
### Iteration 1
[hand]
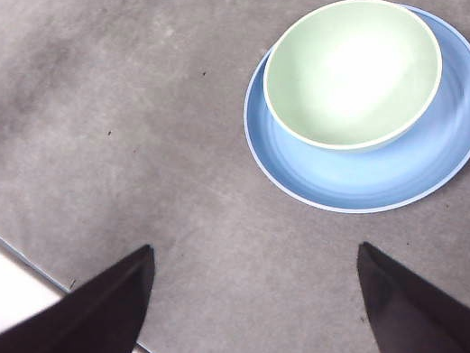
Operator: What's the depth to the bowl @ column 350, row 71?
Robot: 14.9 inches

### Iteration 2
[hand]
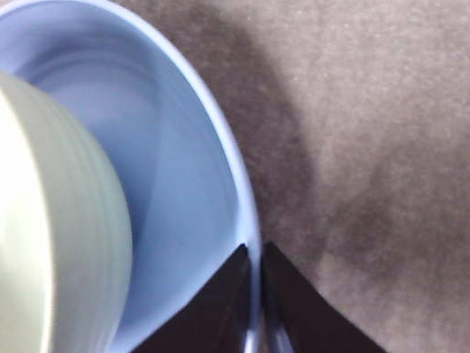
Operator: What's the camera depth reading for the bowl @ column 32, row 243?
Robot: 6.8 inches
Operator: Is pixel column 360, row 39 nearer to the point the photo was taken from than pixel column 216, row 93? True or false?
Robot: true
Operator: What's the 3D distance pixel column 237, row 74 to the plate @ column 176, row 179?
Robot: 1.7 inches
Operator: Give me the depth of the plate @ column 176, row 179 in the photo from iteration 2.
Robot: 5.8 inches
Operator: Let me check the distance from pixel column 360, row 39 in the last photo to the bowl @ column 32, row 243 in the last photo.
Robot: 5.8 inches
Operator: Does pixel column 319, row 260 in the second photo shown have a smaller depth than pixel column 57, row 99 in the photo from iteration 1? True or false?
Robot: true
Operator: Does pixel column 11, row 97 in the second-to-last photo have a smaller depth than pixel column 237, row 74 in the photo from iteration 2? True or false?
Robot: false
